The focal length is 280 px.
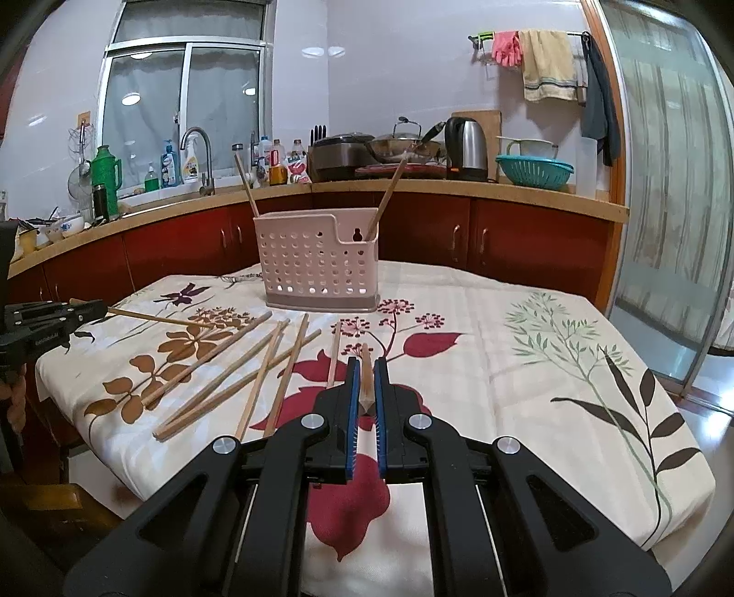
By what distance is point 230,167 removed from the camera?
1.495m

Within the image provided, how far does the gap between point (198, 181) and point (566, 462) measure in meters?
1.723

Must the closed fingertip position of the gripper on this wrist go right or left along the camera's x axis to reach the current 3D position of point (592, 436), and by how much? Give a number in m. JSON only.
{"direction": "right", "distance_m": 0.205}

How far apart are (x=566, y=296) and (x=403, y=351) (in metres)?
0.369

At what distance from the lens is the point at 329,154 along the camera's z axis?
46.96 inches

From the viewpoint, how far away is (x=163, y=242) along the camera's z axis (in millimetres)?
766

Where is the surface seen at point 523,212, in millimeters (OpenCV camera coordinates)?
(385, -206, 604)

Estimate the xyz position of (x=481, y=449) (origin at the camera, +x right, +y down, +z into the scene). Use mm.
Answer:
(31, 42, 65)

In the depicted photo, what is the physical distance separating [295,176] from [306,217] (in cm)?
111.5

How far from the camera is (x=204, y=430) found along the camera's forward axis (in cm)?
20.9

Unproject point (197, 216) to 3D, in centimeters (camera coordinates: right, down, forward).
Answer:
(-59.2, -27.5, 83.4)

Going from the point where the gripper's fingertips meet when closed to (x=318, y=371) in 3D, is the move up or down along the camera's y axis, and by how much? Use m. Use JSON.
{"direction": "down", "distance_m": 0.046}

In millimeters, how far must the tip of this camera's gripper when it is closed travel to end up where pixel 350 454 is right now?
64

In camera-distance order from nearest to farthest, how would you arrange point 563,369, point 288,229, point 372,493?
point 372,493, point 563,369, point 288,229

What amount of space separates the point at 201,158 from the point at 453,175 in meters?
1.337

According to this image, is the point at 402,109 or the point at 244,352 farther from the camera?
the point at 402,109

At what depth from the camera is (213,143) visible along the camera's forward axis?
1.369 metres

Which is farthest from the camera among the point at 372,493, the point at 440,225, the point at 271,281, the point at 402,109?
the point at 402,109

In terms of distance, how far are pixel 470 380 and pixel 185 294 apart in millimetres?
566

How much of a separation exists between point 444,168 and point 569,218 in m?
0.701

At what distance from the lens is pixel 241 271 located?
72.5cm

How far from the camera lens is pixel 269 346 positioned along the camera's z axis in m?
0.332

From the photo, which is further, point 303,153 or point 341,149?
point 303,153

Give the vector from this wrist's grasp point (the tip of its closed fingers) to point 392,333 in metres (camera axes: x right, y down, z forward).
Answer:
(0.032, 0.012, 0.237)

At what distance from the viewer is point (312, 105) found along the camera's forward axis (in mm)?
1583

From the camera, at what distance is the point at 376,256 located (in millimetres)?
409
